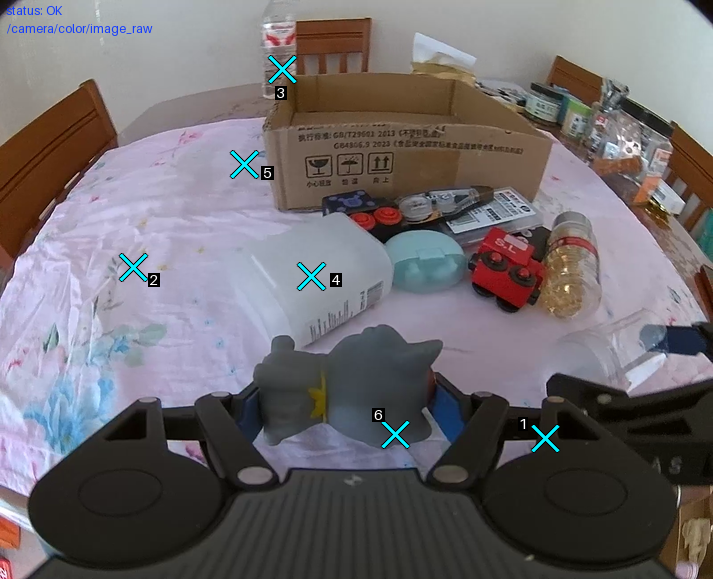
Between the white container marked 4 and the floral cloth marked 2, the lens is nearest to the white container.
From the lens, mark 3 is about 18.5 inches away.
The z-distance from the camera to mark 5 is 13.1 inches.
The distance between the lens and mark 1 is 2.7 inches.
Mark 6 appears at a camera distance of 4.8 inches.
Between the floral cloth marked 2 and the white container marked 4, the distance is 6.5 inches.
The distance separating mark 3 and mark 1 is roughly 24.4 inches.
